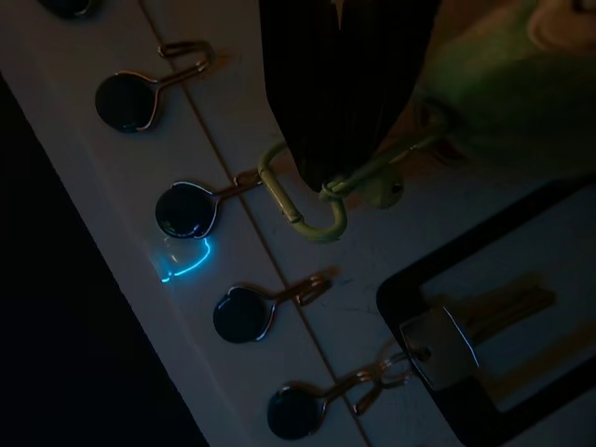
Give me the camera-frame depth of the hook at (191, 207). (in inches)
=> The camera is 5.3in from the hook at (191, 207).
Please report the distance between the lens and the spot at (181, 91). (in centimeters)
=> About 13.7cm from the camera.
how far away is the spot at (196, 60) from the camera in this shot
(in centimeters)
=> Approximately 13.6cm.
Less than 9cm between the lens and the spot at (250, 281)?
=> No.
